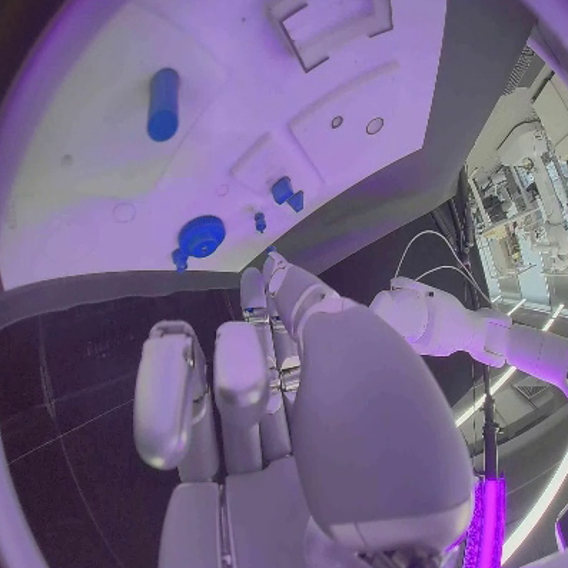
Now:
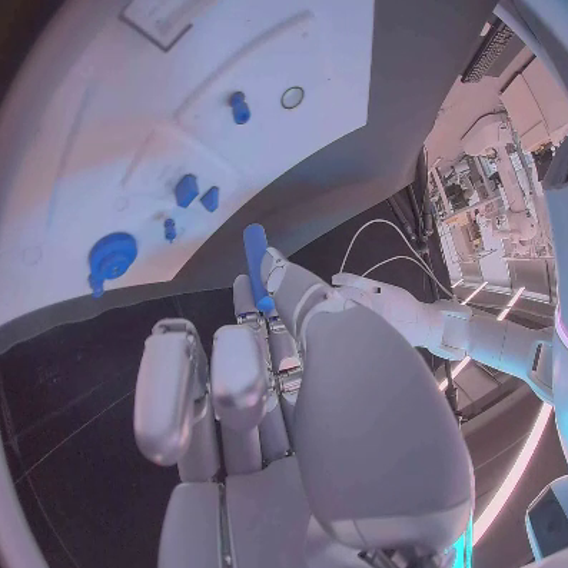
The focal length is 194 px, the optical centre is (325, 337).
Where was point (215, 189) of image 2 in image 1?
[301, 193]
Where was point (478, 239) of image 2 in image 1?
[517, 253]
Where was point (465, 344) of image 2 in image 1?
[505, 350]
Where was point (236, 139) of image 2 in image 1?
[328, 153]
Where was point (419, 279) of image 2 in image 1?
[463, 289]
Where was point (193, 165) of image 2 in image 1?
[291, 169]
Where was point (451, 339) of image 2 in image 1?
[492, 345]
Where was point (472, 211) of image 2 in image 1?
[511, 223]
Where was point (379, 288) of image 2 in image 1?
[432, 292]
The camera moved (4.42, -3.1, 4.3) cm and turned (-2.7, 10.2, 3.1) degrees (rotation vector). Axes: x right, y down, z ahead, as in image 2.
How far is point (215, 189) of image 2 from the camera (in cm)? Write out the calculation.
In image 1: (301, 193)
Lens distortion: too large to triangulate
Depth by eye ≈ 17.2 cm
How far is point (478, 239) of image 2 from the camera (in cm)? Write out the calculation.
In image 1: (517, 253)
Lens distortion: too large to triangulate
Depth by eye ≈ 256.2 cm
